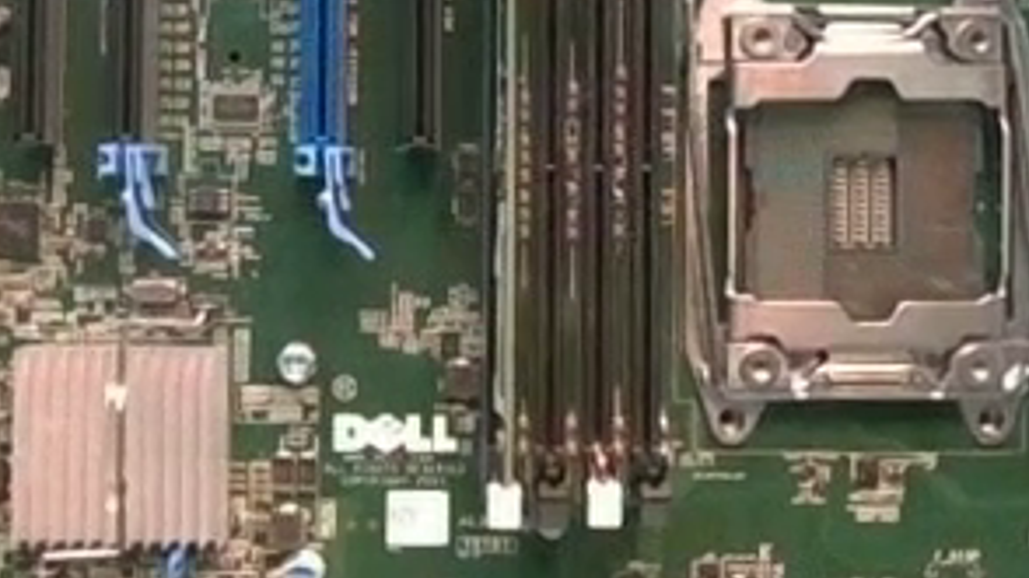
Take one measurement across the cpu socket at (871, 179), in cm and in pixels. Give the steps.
Actual size ≈ 8.4 cm
Endpoints: (871, 8), (871, 401)
Size in pixels = 401 - 8 = 393 px
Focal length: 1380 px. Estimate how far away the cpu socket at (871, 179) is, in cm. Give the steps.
Distance = focal length × actual size / size in pixels = 1380 × 8.4 / 393 = 29.5 cm
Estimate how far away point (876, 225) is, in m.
0.296
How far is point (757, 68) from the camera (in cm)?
29.1
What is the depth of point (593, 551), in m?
0.296
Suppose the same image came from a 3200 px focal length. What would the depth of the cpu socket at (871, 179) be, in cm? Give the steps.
Distance = focal length × actual size / size in pixels = 3200 × 8.4 / 393 = 68.4 cm
